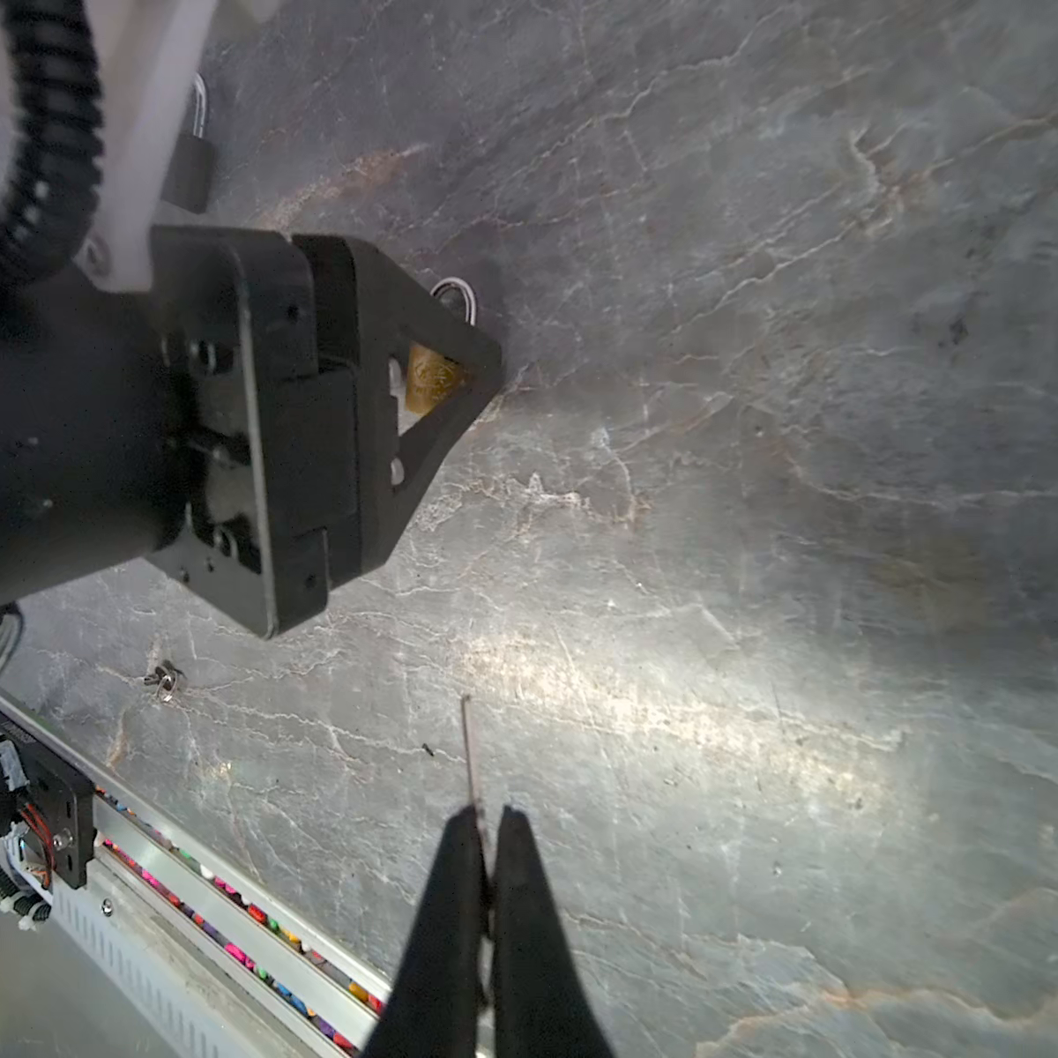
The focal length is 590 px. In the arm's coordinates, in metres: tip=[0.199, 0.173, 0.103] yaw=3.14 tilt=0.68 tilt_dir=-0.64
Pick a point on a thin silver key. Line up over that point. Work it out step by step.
Thin silver key: pixel (468, 751)
Going straight down, the gripper lands at: (650, 669)
Error right in the picture ≈ -0.064 m
Error up in the picture ≈ -0.039 m
Picture right, in the arm's axes = (cos(yaw), sin(yaw)) = (cos(3.14), sin(3.14)) = (-1.000, 0.002)
Picture up, in the arm's axes = (-sin(yaw), cos(yaw)) = (-0.002, -1.000)
Move = error right * picture right + error up * picture up = -0.064 * (-1.000, 0.002) + (-0.039) * (-0.002, -1.000) = (0.064, 0.039) m
Target = tip + move = (0.199, 0.173) + (0.064, 0.039) = (0.263, 0.212) m
Distance to move = sqrt(0.064^2 + 0.039^2) = 0.075 m
Already lined up (within 0.02 m)? 0.075 >= 0.02, so no
